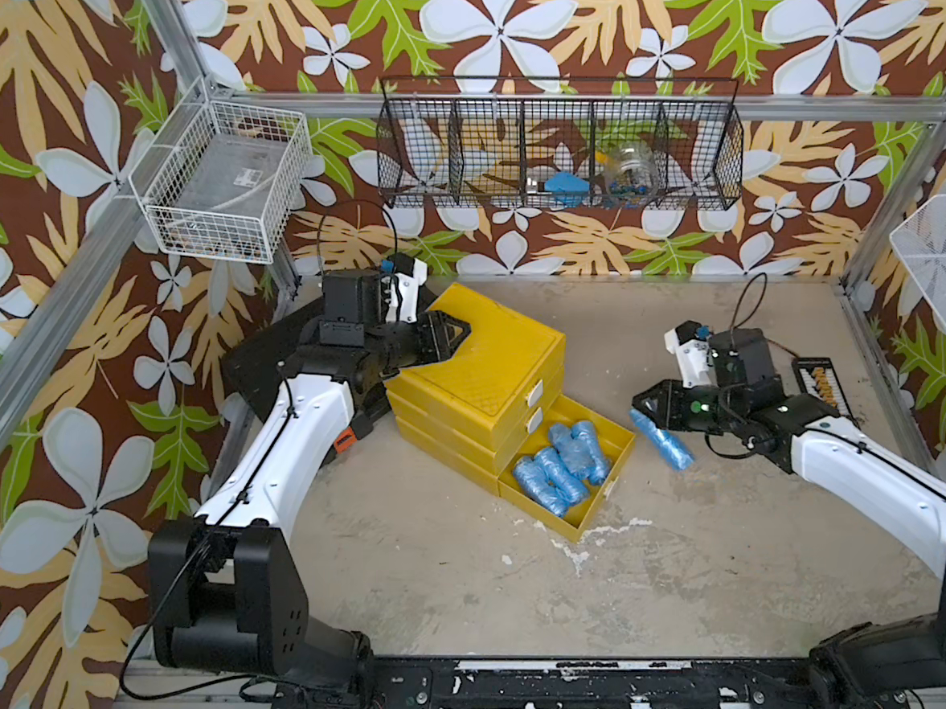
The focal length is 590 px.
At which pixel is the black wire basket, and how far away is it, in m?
(489, 141), 0.982 m
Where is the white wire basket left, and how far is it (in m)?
(217, 176), 0.871 m
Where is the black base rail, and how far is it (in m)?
(668, 694), 0.766 m
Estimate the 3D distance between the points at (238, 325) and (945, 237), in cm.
125.5
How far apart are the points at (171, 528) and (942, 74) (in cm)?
117.9
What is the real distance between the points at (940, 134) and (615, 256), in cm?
59.4
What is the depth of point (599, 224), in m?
1.17
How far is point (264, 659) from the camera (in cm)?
43.2
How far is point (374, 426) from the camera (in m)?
1.00
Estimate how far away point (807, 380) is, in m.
1.06
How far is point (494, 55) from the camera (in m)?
0.91
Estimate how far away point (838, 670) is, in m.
0.65
